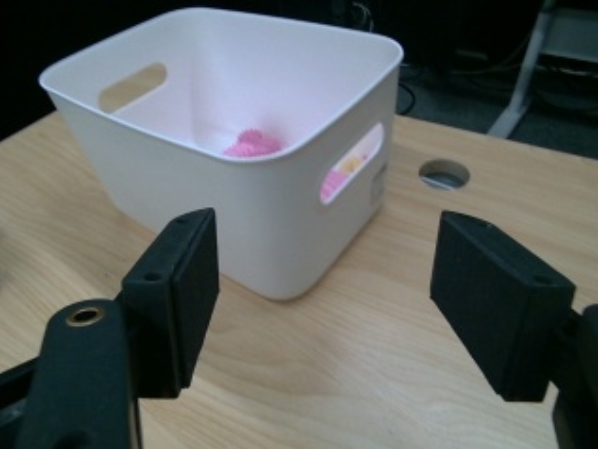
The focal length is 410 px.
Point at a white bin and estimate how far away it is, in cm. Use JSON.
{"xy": [293, 80], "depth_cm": 39.1}
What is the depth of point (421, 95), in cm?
177.6
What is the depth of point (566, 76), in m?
1.73
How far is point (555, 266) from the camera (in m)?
0.33
